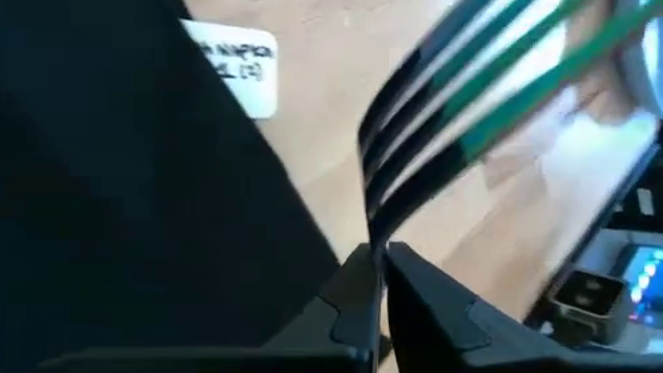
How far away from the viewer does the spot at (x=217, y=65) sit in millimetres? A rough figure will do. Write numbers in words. one hundred seventy-one millimetres
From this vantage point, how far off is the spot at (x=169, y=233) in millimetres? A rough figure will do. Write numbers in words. one hundred fifty-four millimetres
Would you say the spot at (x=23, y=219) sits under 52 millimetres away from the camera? nope
